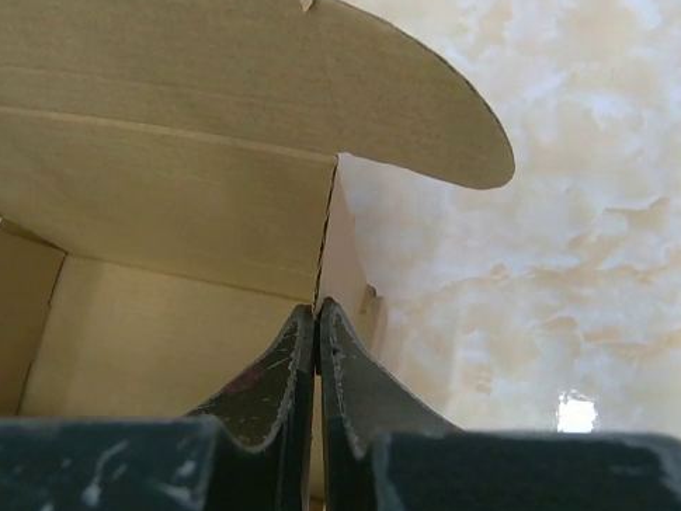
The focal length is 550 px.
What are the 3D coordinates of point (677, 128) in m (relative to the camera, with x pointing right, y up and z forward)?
(0.158, 0.060, 0.256)

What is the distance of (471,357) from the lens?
0.249 m

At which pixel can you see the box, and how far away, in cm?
[136, 180], 18.1 cm

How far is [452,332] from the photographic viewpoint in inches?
9.97

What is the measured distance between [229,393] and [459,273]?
0.611 ft

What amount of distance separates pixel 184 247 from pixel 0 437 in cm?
21.0

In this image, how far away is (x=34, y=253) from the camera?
0.903ft

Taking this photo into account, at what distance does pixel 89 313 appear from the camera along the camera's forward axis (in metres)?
0.285

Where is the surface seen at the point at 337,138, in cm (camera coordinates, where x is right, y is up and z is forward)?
(-0.1, 2.8, 13.0)

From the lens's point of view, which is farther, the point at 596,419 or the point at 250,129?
the point at 596,419

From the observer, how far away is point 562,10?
0.278 m

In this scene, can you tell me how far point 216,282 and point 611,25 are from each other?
0.236 metres

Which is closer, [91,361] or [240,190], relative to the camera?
[240,190]

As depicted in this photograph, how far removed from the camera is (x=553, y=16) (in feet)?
0.913

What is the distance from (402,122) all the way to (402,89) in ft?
0.035

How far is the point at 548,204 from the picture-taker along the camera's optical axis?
0.258 m

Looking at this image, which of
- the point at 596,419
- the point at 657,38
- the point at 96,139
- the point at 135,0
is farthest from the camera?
the point at 657,38

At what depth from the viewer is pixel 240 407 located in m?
0.081
